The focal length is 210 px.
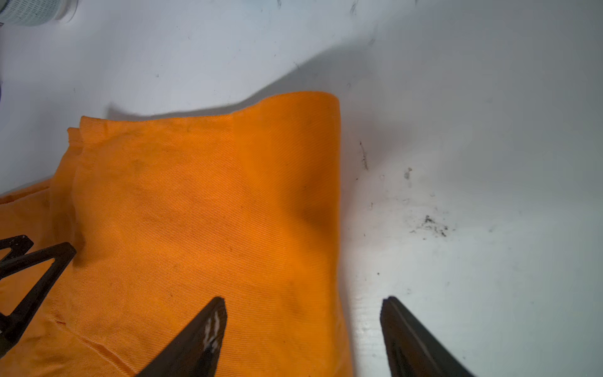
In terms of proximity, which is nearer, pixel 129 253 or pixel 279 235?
pixel 279 235

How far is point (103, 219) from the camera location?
22.3 centimetres

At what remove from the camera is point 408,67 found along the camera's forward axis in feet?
0.51

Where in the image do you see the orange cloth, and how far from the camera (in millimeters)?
[212, 195], 190 millimeters

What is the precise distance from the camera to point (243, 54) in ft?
0.65

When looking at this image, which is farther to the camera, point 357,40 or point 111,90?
point 111,90

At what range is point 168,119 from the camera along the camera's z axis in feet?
0.69

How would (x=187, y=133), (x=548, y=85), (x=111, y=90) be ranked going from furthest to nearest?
1. (x=111, y=90)
2. (x=187, y=133)
3. (x=548, y=85)

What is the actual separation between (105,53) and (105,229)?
201mm

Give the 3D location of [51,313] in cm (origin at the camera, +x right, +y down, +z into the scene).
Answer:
(-30.2, 14.3, 25.5)

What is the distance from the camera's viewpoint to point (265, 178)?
15.9 centimetres

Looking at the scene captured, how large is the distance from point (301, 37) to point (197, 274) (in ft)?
0.71

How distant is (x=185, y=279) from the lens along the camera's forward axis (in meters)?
0.20

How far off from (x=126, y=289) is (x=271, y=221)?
0.18m

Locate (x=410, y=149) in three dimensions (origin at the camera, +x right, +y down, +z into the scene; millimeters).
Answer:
(80, -26, 156)

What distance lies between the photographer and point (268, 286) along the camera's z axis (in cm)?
17.5

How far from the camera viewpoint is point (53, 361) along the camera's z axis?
0.26 m

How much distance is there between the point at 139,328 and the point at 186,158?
0.17 metres
